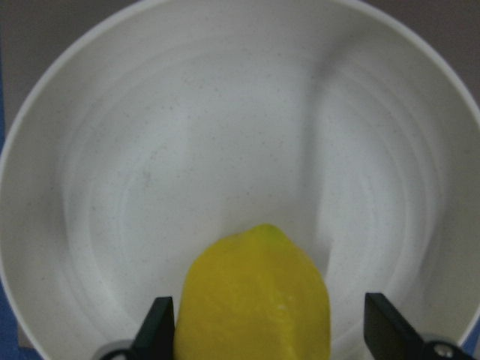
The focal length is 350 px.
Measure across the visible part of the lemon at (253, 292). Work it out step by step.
Real size ~ 5.5 cm
Edge pixels: (183, 292), (326, 292)
Size in pixels = 326 - 183 = 143 px
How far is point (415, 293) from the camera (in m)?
0.161
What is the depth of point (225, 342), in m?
0.116
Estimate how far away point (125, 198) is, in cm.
15.4
